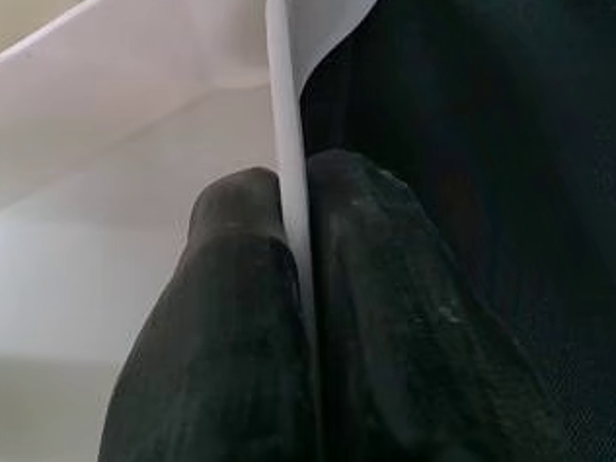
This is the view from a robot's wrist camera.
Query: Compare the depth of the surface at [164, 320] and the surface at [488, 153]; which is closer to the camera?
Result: The surface at [164, 320].
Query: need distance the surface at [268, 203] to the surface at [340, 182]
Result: 7 mm.
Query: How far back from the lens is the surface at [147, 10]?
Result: 110 mm.
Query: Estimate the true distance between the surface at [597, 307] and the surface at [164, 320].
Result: 80 mm.
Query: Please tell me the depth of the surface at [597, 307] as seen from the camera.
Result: 125 mm.
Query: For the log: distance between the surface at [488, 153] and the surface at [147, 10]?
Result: 59 mm.
